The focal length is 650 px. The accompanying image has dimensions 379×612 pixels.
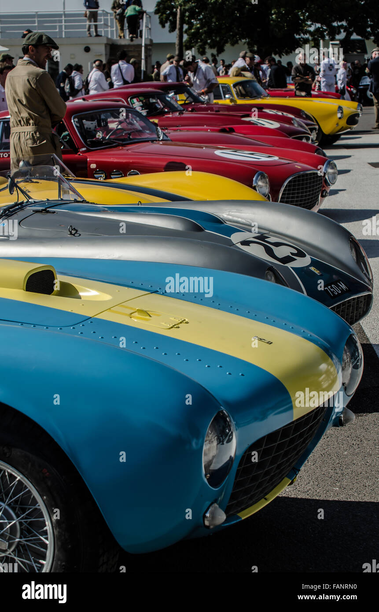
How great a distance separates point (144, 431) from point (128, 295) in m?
0.87

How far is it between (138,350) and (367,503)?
1274 millimetres

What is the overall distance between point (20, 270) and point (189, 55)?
49.7 feet

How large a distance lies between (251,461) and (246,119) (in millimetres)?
8778

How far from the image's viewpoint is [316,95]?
1495cm

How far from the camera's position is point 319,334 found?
2.48 meters

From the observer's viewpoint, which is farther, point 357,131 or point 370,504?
point 357,131

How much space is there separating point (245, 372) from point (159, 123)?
26.3ft

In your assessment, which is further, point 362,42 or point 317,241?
point 362,42

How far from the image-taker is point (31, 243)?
3.34 metres

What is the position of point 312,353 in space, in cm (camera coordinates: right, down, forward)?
(43, 17, 229)

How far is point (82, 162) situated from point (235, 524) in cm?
491

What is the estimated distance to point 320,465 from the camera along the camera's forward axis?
299 centimetres

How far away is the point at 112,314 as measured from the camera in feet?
7.55

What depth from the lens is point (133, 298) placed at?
2512 millimetres

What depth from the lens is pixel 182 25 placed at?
29312mm

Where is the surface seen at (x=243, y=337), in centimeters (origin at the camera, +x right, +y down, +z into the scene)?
(19, 11, 229)

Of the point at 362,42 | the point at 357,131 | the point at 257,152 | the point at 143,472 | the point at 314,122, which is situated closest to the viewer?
the point at 143,472

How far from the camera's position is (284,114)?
1123cm

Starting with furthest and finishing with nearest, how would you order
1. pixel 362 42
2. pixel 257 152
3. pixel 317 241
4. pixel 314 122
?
pixel 362 42 > pixel 314 122 > pixel 257 152 > pixel 317 241

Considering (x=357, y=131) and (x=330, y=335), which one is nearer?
(x=330, y=335)

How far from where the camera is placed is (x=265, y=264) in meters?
3.38

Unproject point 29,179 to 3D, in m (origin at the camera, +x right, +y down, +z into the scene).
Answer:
(-1.02, -0.81, 4.20)
